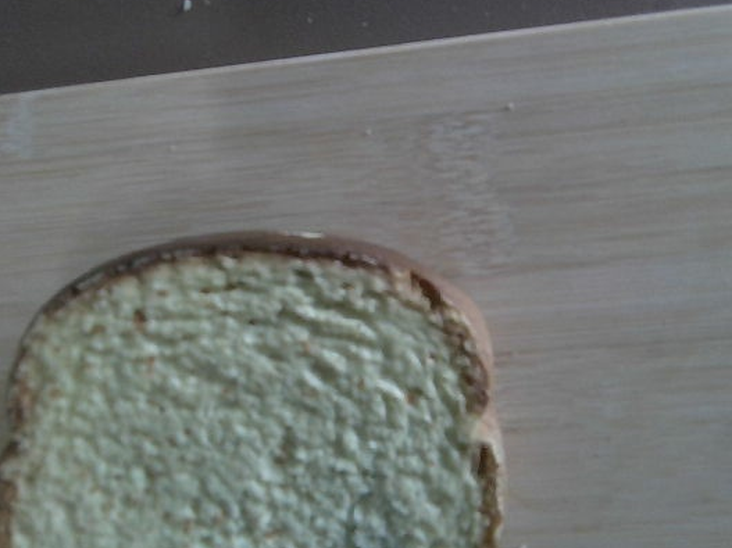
What's the 3D distance the surface at <502, 133> to the surface at <17, 538> (inches)?
=> 5.1
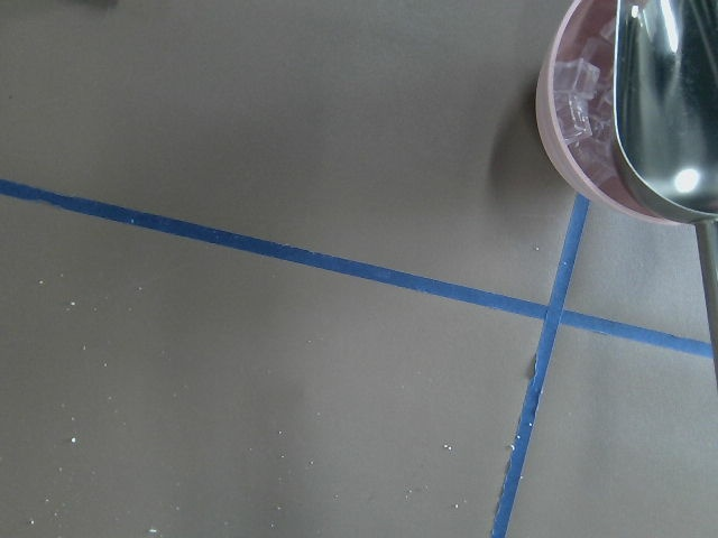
What's the 3D distance the surface at <557, 95> to the surface at <319, 379> (inches)?
=> 9.2
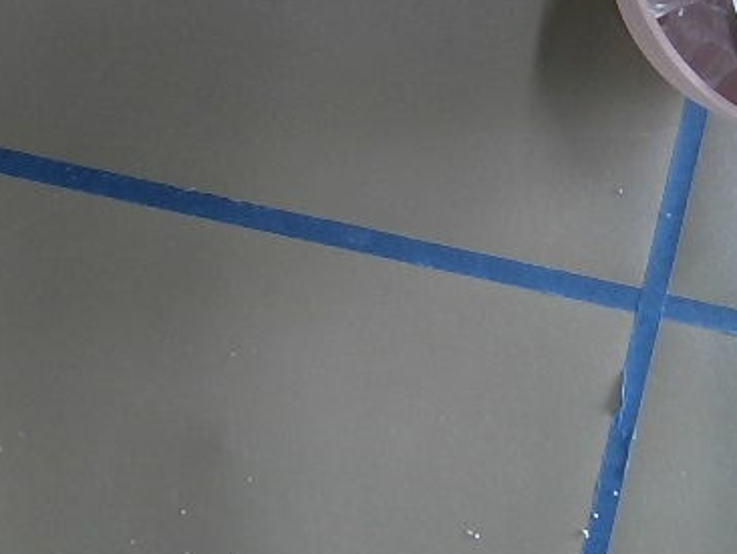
What's the 3D distance the surface at <99, 140> to the surface at <572, 17> (inches)?
=> 7.5
